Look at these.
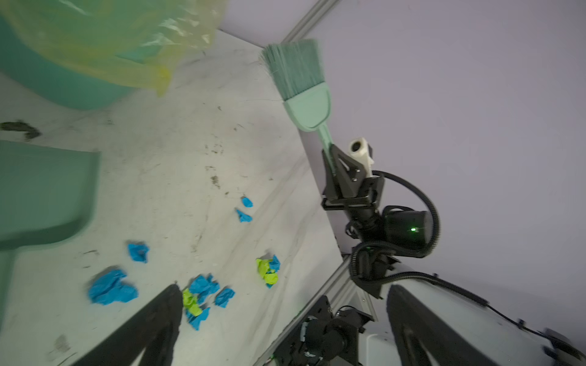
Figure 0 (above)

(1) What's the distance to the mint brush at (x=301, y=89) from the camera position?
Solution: approx. 279 mm
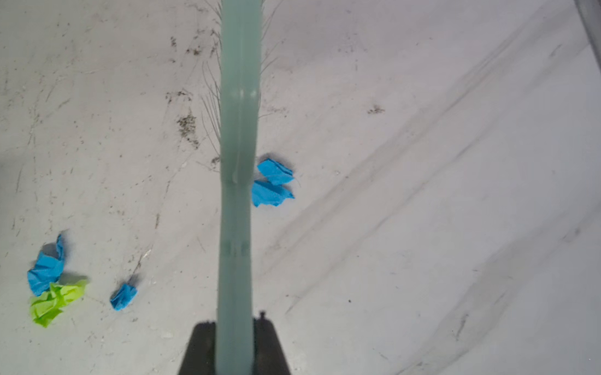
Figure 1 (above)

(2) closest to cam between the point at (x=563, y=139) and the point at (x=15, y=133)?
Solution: the point at (x=15, y=133)
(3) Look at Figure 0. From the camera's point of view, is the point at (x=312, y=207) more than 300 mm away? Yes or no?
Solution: yes
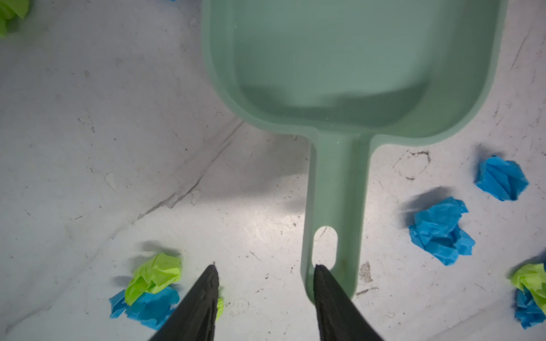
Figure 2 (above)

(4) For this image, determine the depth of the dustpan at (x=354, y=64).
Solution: approx. 115 mm
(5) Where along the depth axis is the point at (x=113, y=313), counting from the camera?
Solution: approx. 131 mm
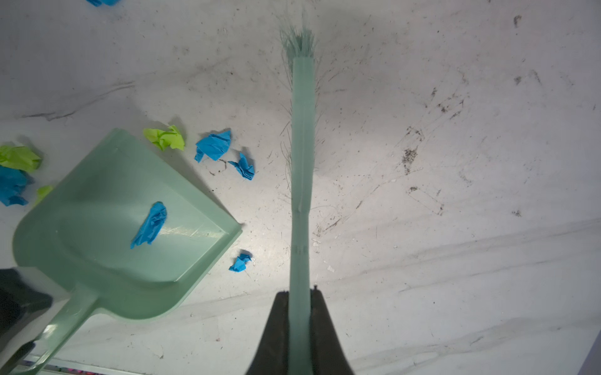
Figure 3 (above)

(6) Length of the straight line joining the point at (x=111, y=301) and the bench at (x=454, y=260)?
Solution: approx. 375 mm
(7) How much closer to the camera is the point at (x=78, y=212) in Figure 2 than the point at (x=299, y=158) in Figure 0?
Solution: 521 mm
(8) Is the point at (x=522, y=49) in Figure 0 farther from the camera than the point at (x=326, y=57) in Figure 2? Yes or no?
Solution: yes
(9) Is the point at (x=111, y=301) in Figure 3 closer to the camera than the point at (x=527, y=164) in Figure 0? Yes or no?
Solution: yes
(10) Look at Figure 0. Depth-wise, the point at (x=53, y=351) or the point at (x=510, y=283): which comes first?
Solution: the point at (x=53, y=351)
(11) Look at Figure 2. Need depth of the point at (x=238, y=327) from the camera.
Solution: approx. 160 mm
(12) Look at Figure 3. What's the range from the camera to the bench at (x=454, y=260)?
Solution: approx. 263 mm
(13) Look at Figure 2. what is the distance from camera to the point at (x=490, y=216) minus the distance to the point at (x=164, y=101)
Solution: approx. 26 mm
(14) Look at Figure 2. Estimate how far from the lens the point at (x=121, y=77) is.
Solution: approx. 113 mm
